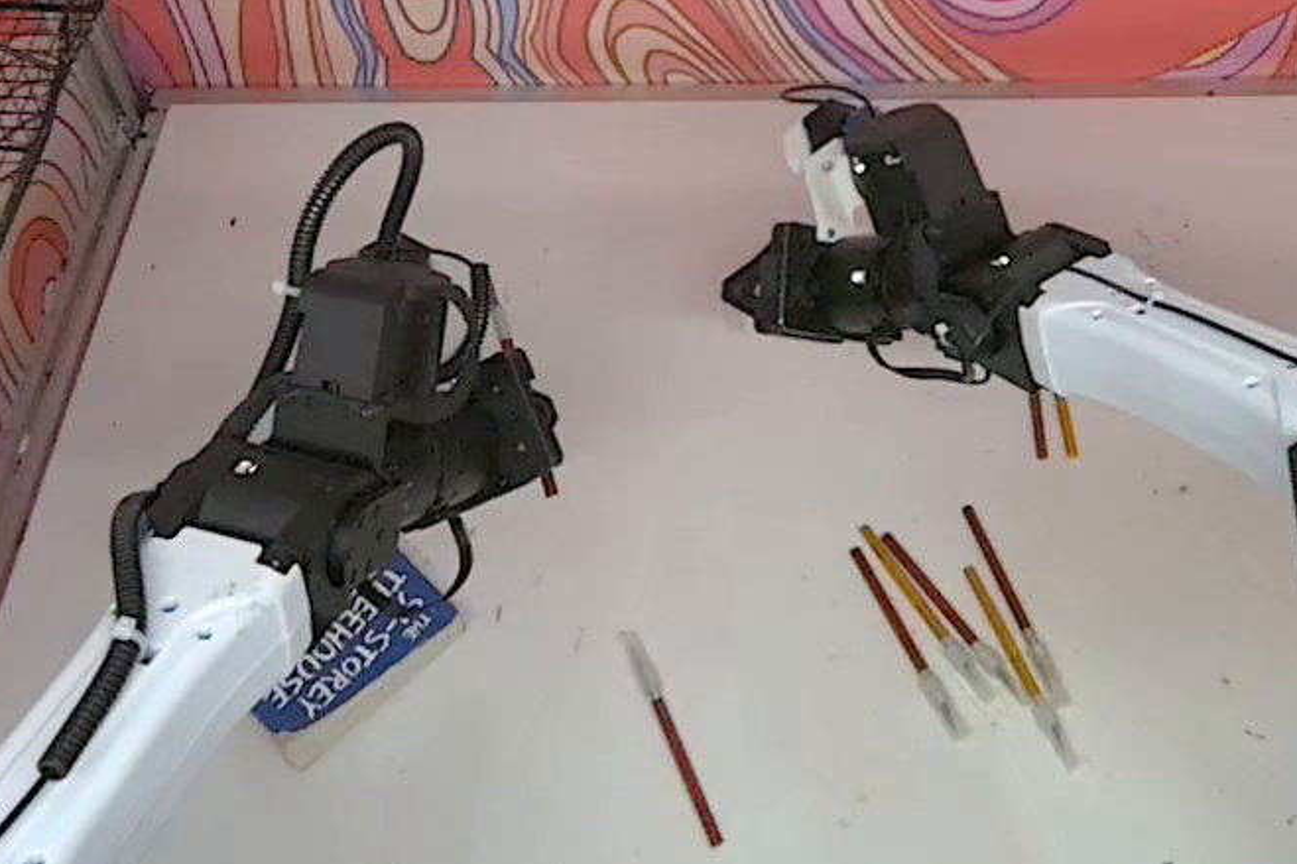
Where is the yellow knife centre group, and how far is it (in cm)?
(866, 534), 96.7 cm
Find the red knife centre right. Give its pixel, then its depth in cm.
(1046, 664), 90.6 cm
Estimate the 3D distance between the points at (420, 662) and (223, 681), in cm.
39.9
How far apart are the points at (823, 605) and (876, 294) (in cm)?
23.3
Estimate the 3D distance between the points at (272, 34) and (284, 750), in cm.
61.2
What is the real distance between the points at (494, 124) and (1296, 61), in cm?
70.3
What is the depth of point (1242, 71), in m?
1.263
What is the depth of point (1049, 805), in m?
0.864
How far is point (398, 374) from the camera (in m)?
0.640
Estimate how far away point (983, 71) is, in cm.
125.8
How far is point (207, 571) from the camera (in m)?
0.535
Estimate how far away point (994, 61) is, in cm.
125.4
